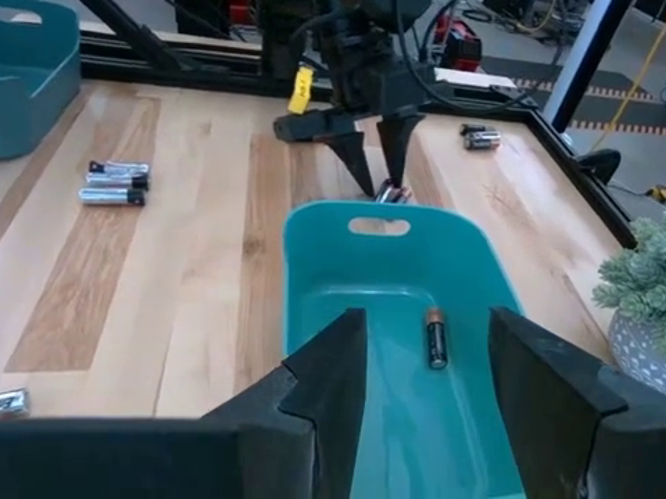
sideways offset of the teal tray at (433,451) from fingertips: right by 22 millimetres
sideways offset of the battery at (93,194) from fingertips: left by 258 millimetres
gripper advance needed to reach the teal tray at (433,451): 124 millimetres
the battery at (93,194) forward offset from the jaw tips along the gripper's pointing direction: 279 millimetres
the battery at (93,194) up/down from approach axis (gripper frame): down by 33 millimetres
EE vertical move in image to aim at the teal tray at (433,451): down
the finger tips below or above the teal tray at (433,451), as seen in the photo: above
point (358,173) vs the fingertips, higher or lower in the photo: higher
